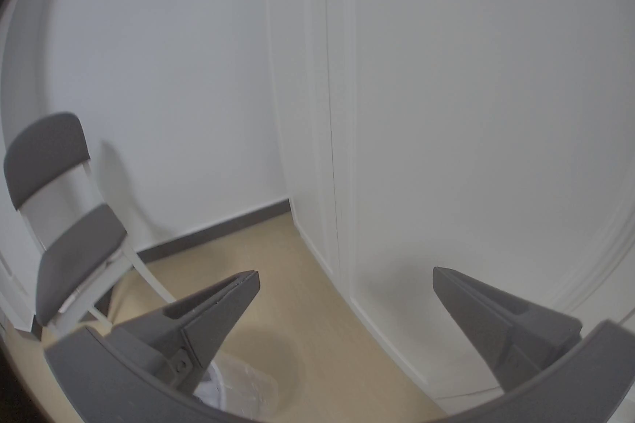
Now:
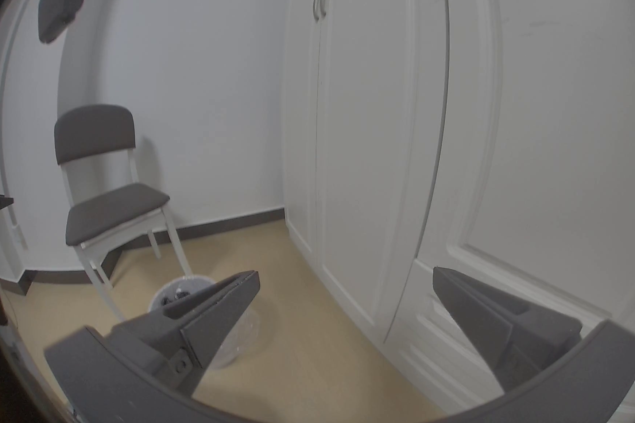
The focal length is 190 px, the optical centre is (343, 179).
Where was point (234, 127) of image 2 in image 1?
[210, 105]
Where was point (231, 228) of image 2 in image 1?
[229, 231]
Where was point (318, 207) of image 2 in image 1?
[340, 228]
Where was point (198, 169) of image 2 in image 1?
[173, 169]
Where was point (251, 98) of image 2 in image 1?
[227, 61]
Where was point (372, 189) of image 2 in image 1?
[491, 258]
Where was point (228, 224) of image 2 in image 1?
[224, 227]
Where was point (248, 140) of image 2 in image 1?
[231, 120]
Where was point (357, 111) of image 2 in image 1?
[462, 43]
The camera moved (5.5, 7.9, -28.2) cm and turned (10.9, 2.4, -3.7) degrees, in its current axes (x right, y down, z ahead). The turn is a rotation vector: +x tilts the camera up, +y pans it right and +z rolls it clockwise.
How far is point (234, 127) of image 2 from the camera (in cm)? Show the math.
In image 1: (210, 105)
Lens distortion: too large to triangulate
Estimated depth: about 93.6 cm
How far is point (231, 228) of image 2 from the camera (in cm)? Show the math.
In image 1: (229, 231)
Lens distortion: too large to triangulate
Estimated depth: about 106.9 cm
